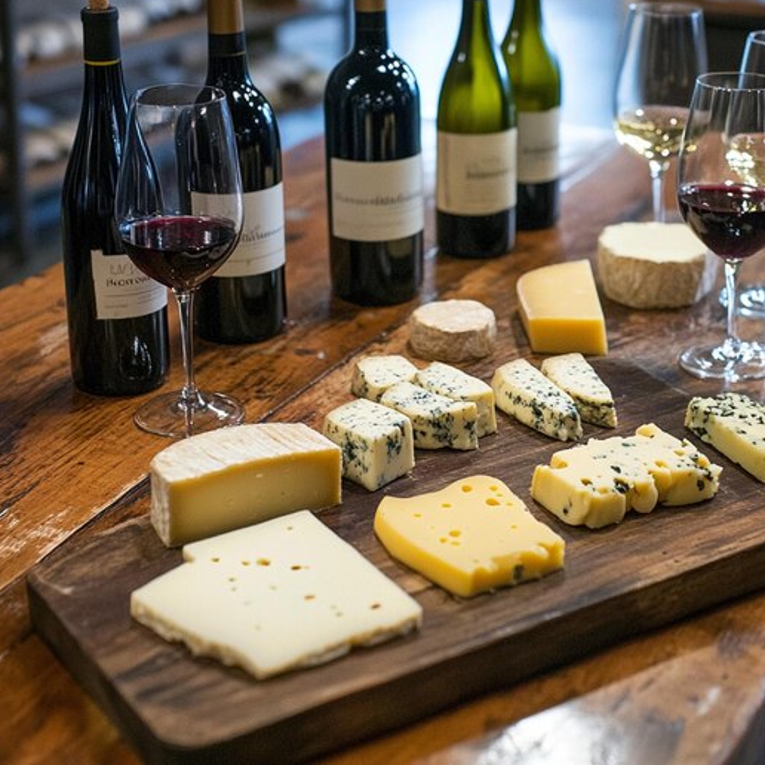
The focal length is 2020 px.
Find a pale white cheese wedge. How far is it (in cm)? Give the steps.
Pixel: (276, 598)
Opposite edges: (131, 598), (409, 598)
Span in pixels = 409 − 131 = 278 px
True span ≈ 16.7 cm
Distance = focal length × true span / span in pixels = 2020 × 16.7 / 278 = 121.3 cm
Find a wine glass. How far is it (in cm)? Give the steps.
Pixel: (181, 224)
Opposite edges: (175, 85), (187, 435)
Span in pixels = √((187 − 175)² + (435 − 85)²) = 350 px
True span ≈ 24.6 cm
Distance = focal length × true span / span in pixels = 2020 × 24.6 / 350 = 142.0 cm
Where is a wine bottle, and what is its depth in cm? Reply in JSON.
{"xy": [94, 234], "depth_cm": 149.2}
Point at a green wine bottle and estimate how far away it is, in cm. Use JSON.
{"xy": [475, 128], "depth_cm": 184.4}
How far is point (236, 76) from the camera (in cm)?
156.1
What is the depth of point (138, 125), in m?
1.410
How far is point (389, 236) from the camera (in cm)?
167.2
